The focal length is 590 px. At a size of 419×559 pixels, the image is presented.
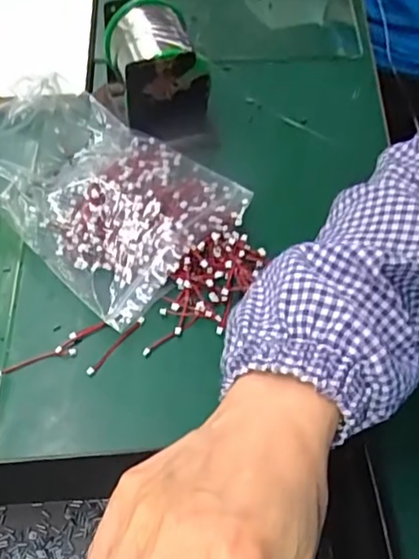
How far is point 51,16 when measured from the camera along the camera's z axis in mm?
673

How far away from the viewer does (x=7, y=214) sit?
1.512 ft

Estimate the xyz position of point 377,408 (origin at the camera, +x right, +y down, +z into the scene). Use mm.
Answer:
(77, 60, 271)

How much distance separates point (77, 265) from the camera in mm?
444

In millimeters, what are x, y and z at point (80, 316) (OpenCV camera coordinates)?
(-92, 28, 414)

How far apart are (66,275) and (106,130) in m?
0.143

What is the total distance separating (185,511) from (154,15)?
406mm

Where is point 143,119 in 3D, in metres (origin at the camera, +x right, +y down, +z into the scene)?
(-0.054, -0.122, 0.497)

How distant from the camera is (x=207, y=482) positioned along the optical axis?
0.210 m

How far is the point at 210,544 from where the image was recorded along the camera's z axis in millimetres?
186

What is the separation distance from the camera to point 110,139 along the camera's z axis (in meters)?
0.502

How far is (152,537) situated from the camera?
199 mm

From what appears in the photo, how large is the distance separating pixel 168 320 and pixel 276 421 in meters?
0.201

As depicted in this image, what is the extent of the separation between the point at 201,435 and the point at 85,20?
55.3 centimetres

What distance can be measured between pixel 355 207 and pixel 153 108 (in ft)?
0.718

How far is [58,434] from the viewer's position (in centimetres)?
37.0

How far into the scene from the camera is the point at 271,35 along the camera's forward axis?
0.758m
